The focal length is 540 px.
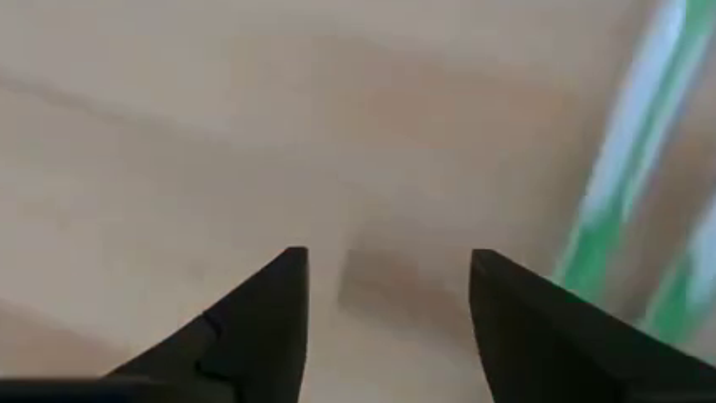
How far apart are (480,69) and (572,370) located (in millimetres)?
99

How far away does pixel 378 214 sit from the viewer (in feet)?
0.558

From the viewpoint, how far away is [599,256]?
15.7 cm

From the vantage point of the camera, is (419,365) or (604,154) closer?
(604,154)

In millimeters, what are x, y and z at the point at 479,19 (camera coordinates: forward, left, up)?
(146, -33, 49)

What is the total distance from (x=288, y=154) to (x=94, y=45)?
0.076 meters

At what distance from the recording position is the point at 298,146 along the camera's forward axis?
0.556 ft

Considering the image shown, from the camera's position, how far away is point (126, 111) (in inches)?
7.12

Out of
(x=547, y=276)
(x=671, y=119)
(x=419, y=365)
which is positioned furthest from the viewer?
(x=419, y=365)

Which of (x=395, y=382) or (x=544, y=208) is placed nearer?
(x=544, y=208)

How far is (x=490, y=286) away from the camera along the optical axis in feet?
0.301

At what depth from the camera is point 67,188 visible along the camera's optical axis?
0.646ft

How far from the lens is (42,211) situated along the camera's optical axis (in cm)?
20.3

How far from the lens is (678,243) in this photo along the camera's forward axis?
0.151 m

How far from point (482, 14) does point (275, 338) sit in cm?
10.8

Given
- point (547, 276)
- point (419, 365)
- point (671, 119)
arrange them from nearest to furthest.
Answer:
point (671, 119) < point (547, 276) < point (419, 365)

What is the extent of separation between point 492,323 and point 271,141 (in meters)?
0.100

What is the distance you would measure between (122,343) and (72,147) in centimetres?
7.9

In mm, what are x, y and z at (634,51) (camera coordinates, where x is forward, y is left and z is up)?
(139, -70, 38)

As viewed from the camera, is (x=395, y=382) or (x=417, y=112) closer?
(x=417, y=112)

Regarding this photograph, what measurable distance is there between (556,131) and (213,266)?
121 millimetres

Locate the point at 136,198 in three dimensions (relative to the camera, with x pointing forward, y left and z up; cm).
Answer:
(19.1, 7.9, 0.1)

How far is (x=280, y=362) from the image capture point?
79 millimetres
